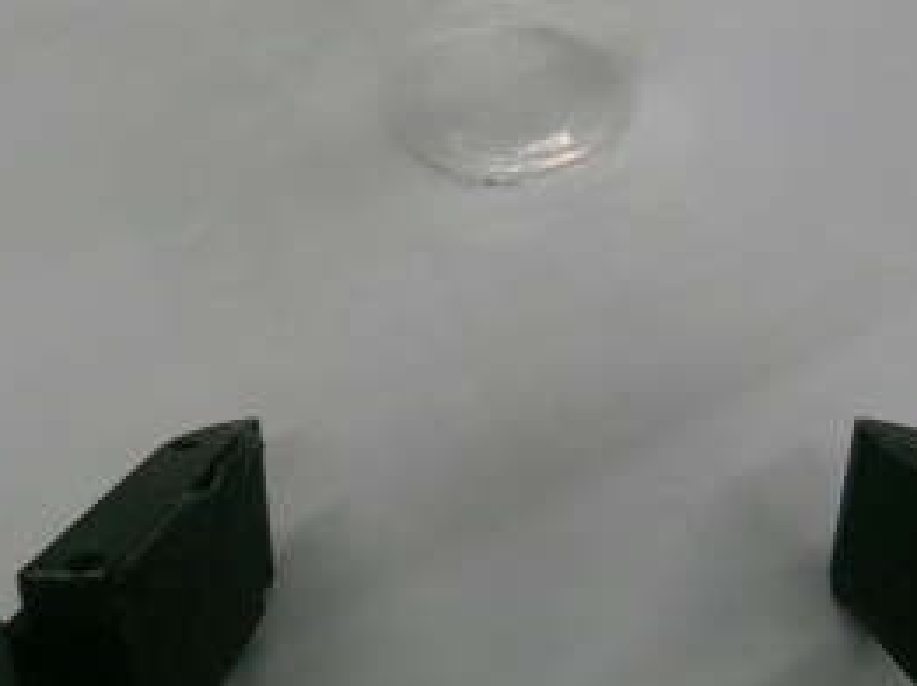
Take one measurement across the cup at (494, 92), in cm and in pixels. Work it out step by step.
Real size ≈ 5.1 cm
Edge pixels: (383, 92), (631, 92)
Apparent size = 631 - 383 = 248 px
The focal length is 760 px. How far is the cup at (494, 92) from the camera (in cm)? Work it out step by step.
Depth = focal length × real size / apparent size = 760 × 5.1 / 248 = 15.6 cm
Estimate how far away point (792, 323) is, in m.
0.126
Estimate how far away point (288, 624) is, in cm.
10.3
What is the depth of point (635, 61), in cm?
15.9
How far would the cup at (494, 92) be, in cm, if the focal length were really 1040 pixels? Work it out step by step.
Depth = focal length × real size / apparent size = 1040 × 5.1 / 248 = 21.4 cm
